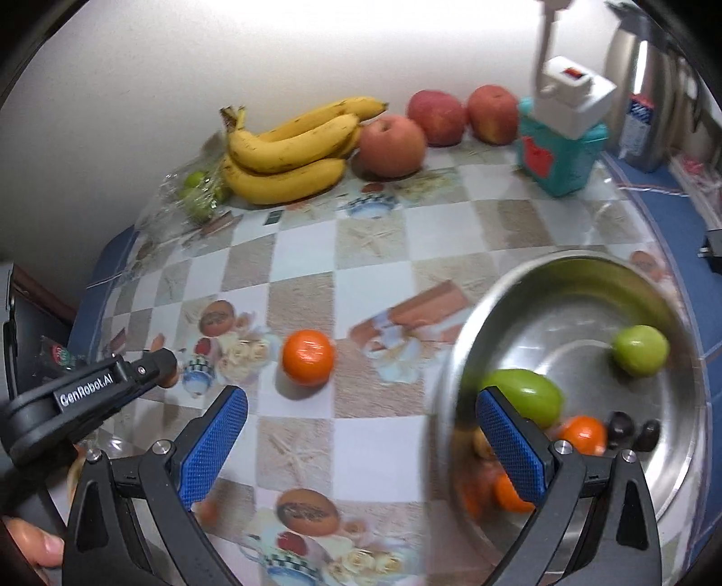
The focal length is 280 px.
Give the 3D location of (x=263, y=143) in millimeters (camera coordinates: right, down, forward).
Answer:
(-113, -195, 267)

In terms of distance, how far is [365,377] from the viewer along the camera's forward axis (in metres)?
0.198

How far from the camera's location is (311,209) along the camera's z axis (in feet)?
0.939

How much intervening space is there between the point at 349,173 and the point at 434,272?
0.576ft

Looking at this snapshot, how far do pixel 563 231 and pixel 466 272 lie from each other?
116 mm

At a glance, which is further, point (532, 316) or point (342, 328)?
point (342, 328)

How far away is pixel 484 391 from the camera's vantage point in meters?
0.102

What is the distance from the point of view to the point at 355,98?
0.850ft

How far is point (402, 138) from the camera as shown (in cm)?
23.3

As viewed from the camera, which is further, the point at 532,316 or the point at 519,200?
the point at 519,200

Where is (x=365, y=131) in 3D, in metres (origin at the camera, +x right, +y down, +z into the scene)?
(0.006, -0.188, 0.247)

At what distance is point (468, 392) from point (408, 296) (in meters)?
0.089

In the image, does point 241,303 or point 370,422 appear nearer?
point 370,422

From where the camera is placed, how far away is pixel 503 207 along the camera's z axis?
0.226 metres

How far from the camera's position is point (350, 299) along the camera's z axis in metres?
0.227

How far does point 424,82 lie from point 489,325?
1.109 ft

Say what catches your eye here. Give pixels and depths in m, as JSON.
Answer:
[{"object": "loose orange tangerine", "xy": [308, 357], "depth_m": 0.182}]

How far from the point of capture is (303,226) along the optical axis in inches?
10.86
